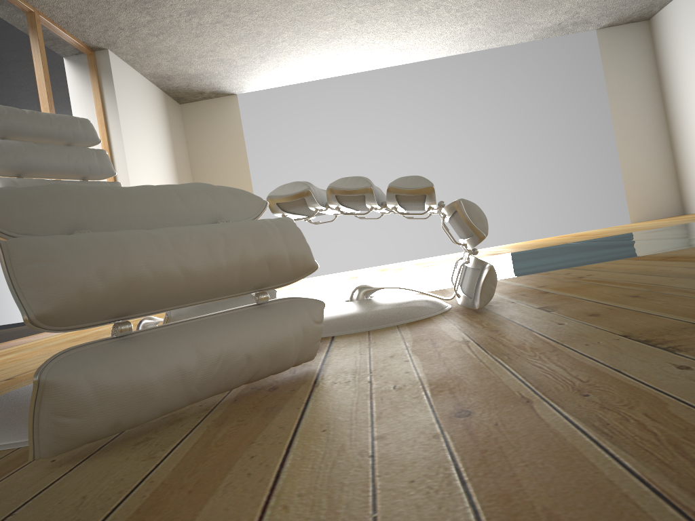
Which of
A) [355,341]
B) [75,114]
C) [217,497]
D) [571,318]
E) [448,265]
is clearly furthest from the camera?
[75,114]

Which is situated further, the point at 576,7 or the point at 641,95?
the point at 641,95

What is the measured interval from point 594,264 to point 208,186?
1.84 metres

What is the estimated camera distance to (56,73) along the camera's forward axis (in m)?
4.78

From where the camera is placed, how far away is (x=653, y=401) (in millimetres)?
636

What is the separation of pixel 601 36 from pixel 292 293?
558cm

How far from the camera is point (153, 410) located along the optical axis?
33.4 inches

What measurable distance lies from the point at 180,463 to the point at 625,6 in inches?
297

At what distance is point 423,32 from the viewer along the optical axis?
6.54m

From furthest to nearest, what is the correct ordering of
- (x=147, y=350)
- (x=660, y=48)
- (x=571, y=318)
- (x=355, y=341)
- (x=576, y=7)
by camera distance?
(x=660, y=48) > (x=576, y=7) > (x=355, y=341) > (x=571, y=318) > (x=147, y=350)

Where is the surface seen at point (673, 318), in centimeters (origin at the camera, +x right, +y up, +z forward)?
(58, -13, 106)

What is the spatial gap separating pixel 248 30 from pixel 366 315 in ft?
15.4

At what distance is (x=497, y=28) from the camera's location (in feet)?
22.3

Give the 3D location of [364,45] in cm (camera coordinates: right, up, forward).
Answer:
(18, 217, 661)

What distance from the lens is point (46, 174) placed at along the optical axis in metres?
2.27

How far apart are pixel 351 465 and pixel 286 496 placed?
0.26ft

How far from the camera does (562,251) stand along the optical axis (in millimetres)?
3806

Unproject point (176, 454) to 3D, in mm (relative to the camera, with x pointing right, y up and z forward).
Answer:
(-209, -261, 738)

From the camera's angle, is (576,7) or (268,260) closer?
(268,260)

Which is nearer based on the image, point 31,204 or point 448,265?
point 31,204

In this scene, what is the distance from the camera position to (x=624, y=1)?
661cm

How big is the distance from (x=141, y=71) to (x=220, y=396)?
593 cm

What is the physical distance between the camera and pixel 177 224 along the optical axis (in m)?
1.07
